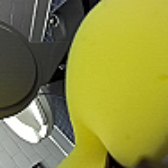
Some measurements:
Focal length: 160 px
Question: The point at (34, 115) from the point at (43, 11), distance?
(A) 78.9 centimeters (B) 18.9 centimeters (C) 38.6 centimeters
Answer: A

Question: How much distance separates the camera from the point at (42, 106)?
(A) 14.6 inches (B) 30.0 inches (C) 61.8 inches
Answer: B

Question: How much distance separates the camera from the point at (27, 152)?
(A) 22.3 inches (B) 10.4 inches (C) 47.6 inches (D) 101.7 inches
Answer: C

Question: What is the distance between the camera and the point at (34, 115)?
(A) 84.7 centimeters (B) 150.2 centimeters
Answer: A

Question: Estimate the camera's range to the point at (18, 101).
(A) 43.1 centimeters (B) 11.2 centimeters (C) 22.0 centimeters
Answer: C

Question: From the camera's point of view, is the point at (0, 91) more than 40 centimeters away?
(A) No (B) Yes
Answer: A

